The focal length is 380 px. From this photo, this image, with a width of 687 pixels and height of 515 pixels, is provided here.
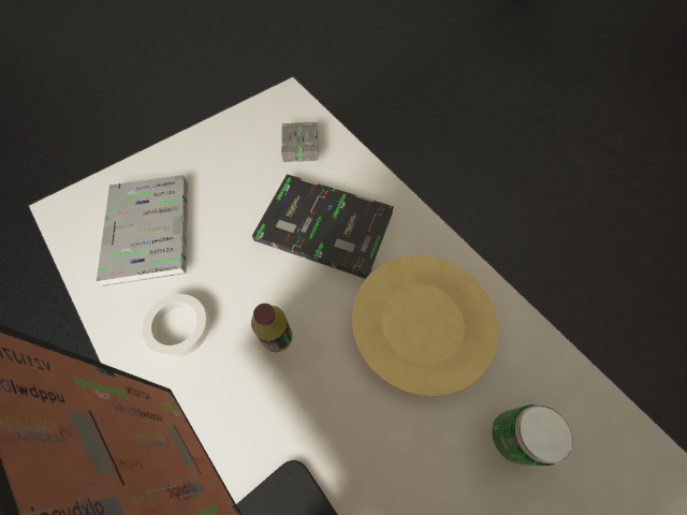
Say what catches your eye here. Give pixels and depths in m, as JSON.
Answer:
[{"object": "bottle", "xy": [272, 327], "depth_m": 0.558}, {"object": "book", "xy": [324, 225], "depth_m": 0.737}, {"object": "jar", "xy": [532, 436], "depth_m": 0.493}]

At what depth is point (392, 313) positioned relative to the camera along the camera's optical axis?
0.671 metres

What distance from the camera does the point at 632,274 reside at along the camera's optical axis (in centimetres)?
156.4

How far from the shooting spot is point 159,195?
76.7 centimetres

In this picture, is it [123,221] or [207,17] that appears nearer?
[123,221]

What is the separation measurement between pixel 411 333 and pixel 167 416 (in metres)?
0.390

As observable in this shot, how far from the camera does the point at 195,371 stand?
63.0 centimetres

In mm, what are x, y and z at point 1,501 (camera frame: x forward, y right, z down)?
(175, -157, 112)

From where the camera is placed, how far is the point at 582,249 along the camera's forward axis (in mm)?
1618

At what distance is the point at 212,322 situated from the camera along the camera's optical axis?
2.193 feet

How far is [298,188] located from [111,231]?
1.211 ft

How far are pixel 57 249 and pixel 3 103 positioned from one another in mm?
1983

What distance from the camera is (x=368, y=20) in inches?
93.14

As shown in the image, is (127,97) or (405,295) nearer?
(405,295)

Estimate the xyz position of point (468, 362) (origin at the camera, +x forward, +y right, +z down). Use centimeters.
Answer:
(62.4, 20.5, 17.2)

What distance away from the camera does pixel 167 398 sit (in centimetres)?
48.2

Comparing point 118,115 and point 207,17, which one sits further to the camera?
point 207,17

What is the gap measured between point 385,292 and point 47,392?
50.9 cm
